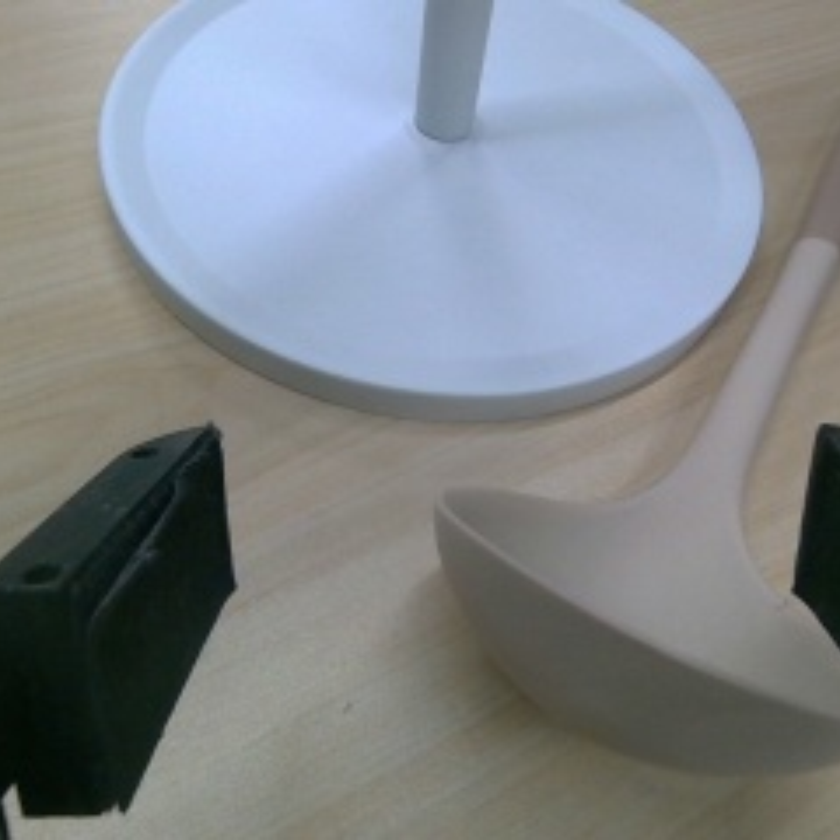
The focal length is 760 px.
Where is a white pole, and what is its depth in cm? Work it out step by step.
Position in the image: (463, 57)
Opposite edges: (420, 67), (482, 73)
Apparent size = √((482 - 420)² + (73 - 67)²) = 62 px
Physical size ≈ 1.9 cm
Distance = focal length × physical size / apparent size = 760 × 1.9 / 62 = 23.3 cm
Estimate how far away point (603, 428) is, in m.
0.205
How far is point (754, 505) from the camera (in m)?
0.198
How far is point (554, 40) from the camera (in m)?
0.273
